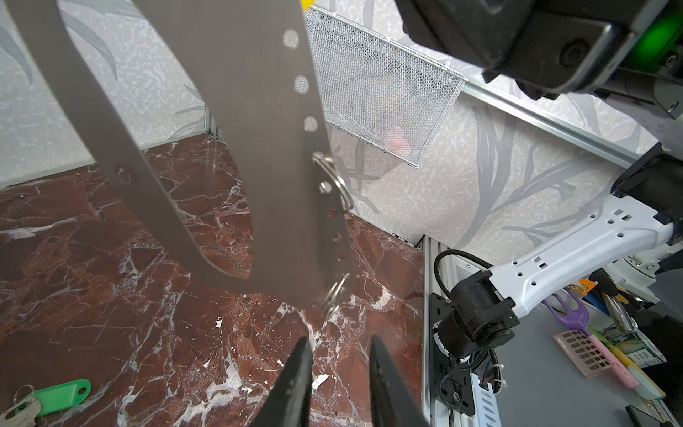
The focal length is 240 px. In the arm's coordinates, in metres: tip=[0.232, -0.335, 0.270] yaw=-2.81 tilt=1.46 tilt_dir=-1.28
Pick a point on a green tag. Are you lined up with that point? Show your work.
Green tag: at (58, 397)
Spot straight below the gripper: below the picture
Gap right in the picture ≈ -0.199 m
Gap up in the picture ≈ 0.056 m
Picture right, in the arm's axes = (cos(yaw), sin(yaw)) = (cos(-2.81), sin(-2.81)) = (-0.946, -0.326)
Picture up, in the arm's axes = (-sin(yaw), cos(yaw)) = (0.326, -0.946)
Move = gap right × picture right + gap up × picture up = -0.199 × (-0.946, -0.326) + 0.056 × (0.326, -0.946) = (0.207, 0.012) m
Goal = tip + move = (0.232, -0.335) + (0.207, 0.012) = (0.439, -0.323) m
Distance to move = √(0.207² + 0.012²) = 0.207 m
Lined up (within 0.02 m)? 0.207 ≥ 0.02, so no
